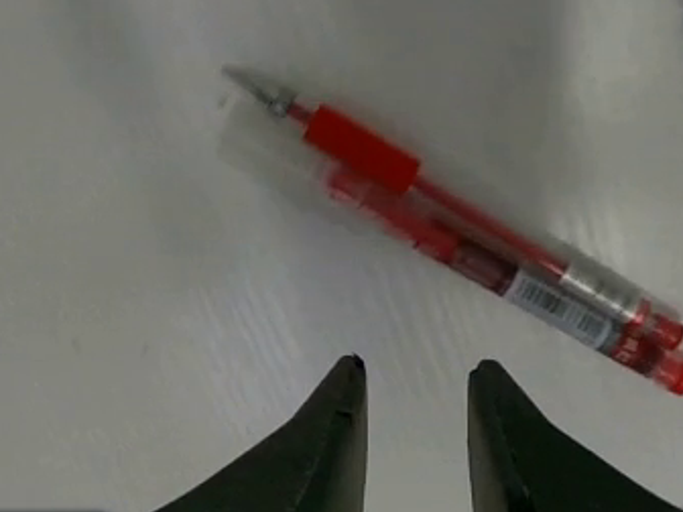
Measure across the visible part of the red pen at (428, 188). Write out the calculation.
Physical size: about 14.0 cm
Endpoints: (227, 67), (681, 341)
Size in pixels = sqrt((681 - 227)^2 + (341 - 67)^2) = 530 px
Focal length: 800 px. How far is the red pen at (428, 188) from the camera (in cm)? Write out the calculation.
Depth = focal length * physical size / size in pixels = 800 * 14.0 / 530 = 21.1 cm
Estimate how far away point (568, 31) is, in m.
0.20
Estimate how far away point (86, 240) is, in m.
0.22
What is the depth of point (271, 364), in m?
0.23
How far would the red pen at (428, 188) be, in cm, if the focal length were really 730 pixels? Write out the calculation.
Depth = focal length * physical size / size in pixels = 730 * 14.0 / 530 = 19.3 cm
